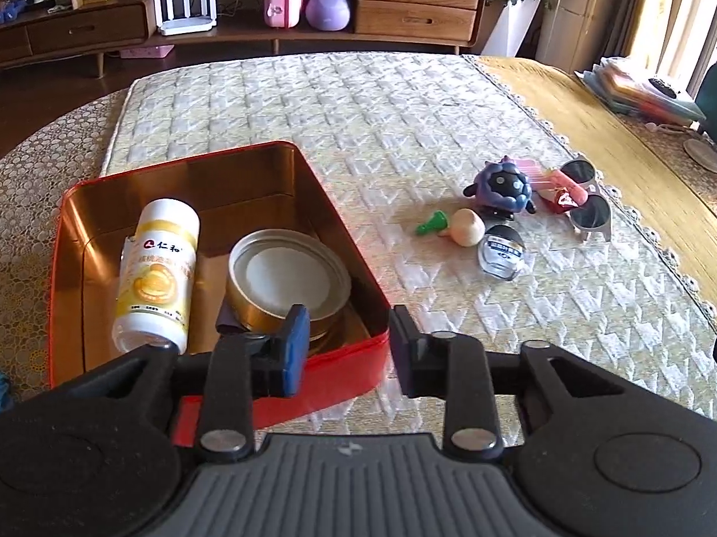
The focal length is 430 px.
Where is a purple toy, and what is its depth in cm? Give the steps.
Position in the image: (501, 189)
Edges: (481, 170), (523, 209)
Size in the image = sqrt((523 - 481)**2 + (209 - 170)**2) = 57 px
Physical size ~ 4.9 cm
Distance = focal length * physical size / size in the image = 430 * 4.9 / 57 = 37.0 cm
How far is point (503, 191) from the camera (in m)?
0.338
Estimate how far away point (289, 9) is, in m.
1.520
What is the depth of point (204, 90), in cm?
48.3
